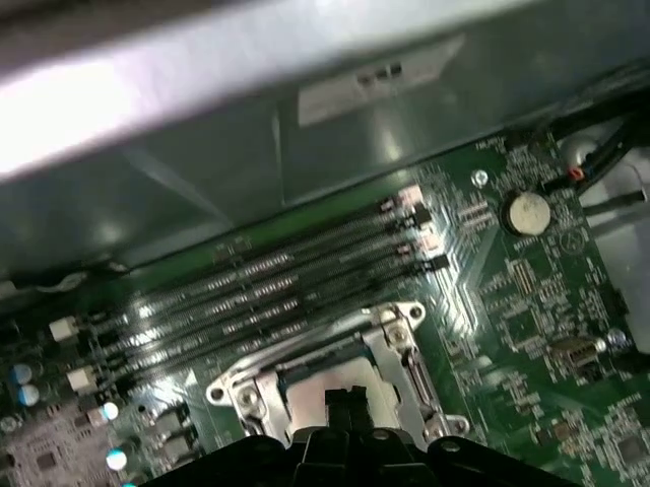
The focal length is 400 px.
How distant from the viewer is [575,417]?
0.188 metres

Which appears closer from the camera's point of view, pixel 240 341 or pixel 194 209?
pixel 194 209

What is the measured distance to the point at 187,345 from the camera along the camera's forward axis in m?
0.172

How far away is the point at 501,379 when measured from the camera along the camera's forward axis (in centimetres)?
18.5

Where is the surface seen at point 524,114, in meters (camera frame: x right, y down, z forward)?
(0.086, -0.057, 0.171)

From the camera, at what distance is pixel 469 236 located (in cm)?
18.7

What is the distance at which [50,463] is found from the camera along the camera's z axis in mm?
165

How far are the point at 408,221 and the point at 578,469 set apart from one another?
0.142m

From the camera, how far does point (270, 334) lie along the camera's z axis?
176 mm

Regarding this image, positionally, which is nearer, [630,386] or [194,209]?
[194,209]

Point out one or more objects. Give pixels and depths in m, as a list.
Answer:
- round coin battery [528,212]: 0.184 m

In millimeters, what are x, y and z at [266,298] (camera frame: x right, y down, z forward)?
(-25, 22, 176)

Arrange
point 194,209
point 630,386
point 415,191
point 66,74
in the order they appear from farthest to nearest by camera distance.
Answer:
point 630,386 → point 415,191 → point 194,209 → point 66,74

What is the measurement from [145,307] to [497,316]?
0.157m

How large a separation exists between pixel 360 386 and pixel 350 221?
72 millimetres

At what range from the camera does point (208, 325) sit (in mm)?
173

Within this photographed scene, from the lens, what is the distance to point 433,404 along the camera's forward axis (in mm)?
176

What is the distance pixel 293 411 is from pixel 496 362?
0.095 meters
